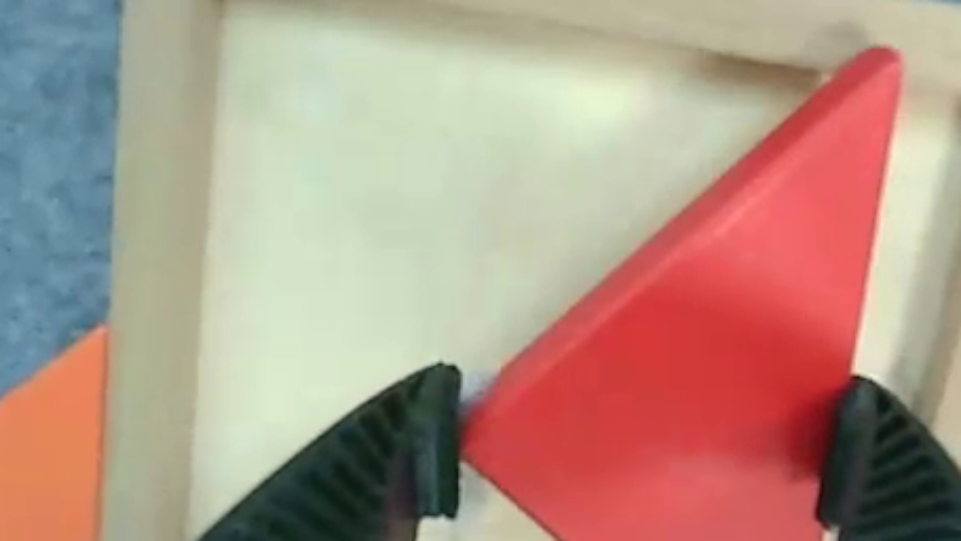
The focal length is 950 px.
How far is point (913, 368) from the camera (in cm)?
12.4
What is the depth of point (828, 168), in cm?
10.2
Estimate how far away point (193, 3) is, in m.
0.12
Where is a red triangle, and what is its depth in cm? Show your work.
Pixel: (657, 430)
Endpoints: (541, 336), (841, 386)
Size in pixels = sqrt((841 - 541)^2 + (386 - 336)^2) = 304 px
Real size ≈ 3.6 cm
Distance from the camera = focal length * real size / size in pixels = 950 * 3.6 / 304 = 11.2 cm
